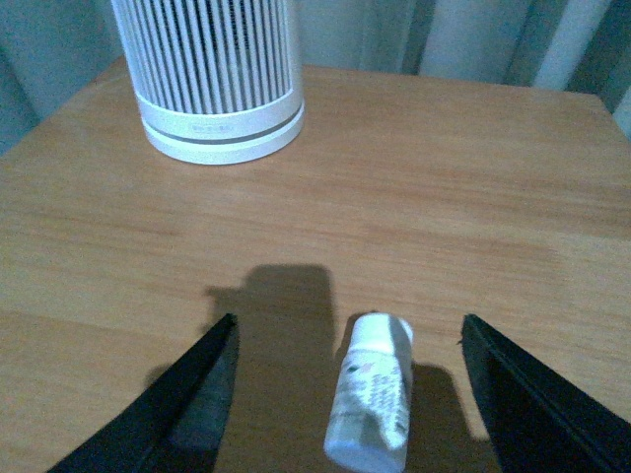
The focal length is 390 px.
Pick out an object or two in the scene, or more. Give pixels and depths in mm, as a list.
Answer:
- ribbed cylinder [212, 80]: 238 mm

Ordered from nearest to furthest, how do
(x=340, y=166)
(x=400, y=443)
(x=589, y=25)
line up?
(x=400, y=443), (x=340, y=166), (x=589, y=25)

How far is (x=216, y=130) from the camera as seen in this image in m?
0.257

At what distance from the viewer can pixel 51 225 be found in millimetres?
227

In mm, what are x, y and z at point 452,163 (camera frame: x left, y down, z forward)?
(-95, -55, 274)

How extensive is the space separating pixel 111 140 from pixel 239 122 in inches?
4.18

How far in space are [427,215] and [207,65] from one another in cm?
15.9

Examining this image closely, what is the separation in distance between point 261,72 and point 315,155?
0.066 m

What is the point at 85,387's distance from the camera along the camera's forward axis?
162mm

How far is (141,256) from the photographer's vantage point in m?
0.211

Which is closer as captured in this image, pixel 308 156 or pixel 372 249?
pixel 372 249

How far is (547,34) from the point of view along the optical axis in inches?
14.85

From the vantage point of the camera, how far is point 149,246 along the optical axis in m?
0.217

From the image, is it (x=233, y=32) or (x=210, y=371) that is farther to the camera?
(x=233, y=32)

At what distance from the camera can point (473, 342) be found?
0.311 feet

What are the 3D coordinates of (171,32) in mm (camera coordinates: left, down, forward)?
(81, -118, 219)

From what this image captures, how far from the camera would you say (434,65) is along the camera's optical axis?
1.377 ft

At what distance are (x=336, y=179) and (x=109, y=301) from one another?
151mm
